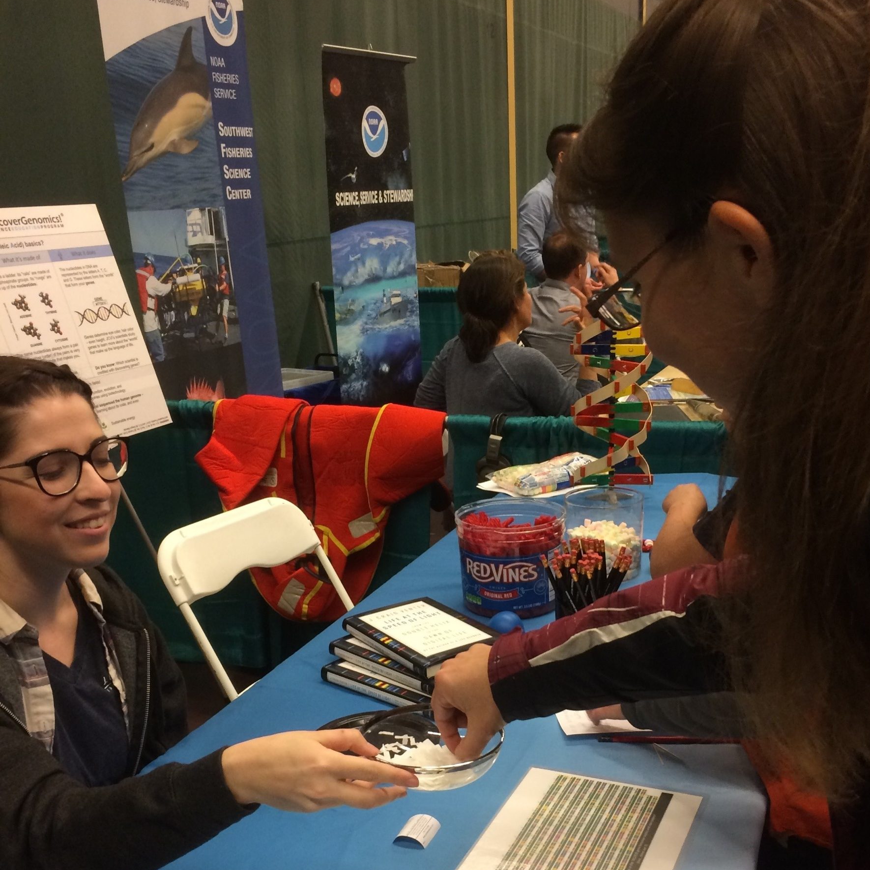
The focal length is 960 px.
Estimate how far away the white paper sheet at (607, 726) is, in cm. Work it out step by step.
Edge pixels: (558, 723), (630, 723)
Real size ≈ 9.8 cm
Size in the image = 630 - 558 = 72 px
Depth = focal length × real size / size in the image = 960 × 9.8 / 72 = 130.7 cm
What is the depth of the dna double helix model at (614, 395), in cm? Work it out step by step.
Edge pixels: (610, 328), (610, 486)
Real size ≈ 35.7 cm
Size in the image = 486 - 328 = 158 px
Depth = focal length × real size / size in the image = 960 × 35.7 / 158 = 216.9 cm
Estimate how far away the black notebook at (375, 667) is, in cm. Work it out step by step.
Edge pixels: (332, 640), (431, 692)
Real size ≈ 17.3 cm
Size in the image = √((431 - 332)² + (692 - 640)²) = 112 px
Depth = focal length × real size / size in the image = 960 × 17.3 / 112 = 148.3 cm
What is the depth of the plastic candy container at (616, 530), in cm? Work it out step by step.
Edge pixels: (625, 488), (625, 580)
Real size ≈ 19.2 cm
Size in the image = 580 - 488 = 92 px
Depth = focal length × real size / size in the image = 960 × 19.2 / 92 = 200.3 cm
